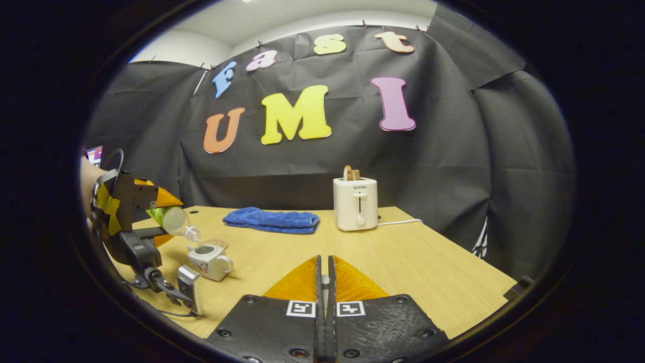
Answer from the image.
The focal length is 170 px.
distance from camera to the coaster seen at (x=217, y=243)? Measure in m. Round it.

Along the camera's viewing axis, the coaster seen at (x=217, y=243) is 0.36 m out.

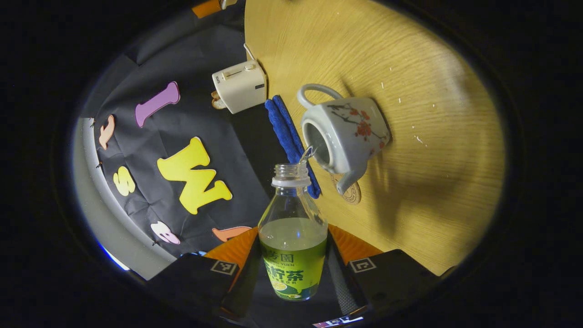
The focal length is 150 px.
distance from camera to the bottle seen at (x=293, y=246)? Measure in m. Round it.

Along the camera's viewing axis, the bottle seen at (x=293, y=246) is 0.09 m out.

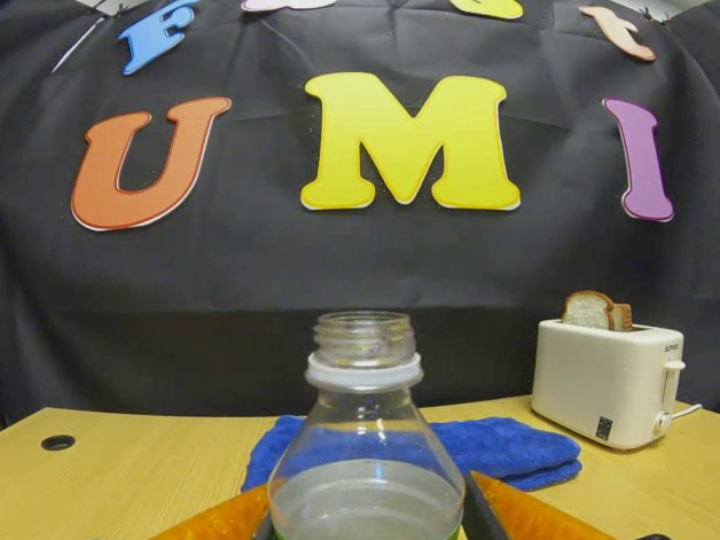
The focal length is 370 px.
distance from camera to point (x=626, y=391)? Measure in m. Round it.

Along the camera's viewing axis, point (x=626, y=391) is 0.31 m out.

